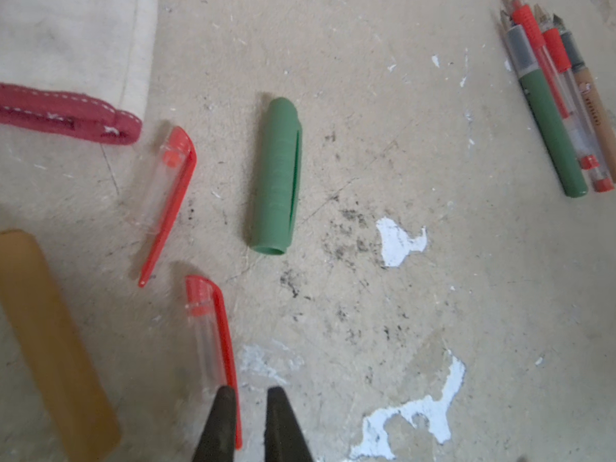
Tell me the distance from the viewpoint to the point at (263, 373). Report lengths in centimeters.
12.1 centimetres.
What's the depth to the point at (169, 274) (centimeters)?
10.9 centimetres.
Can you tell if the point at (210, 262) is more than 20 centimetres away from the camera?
Nope.
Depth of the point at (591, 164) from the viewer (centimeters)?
26.6 centimetres.
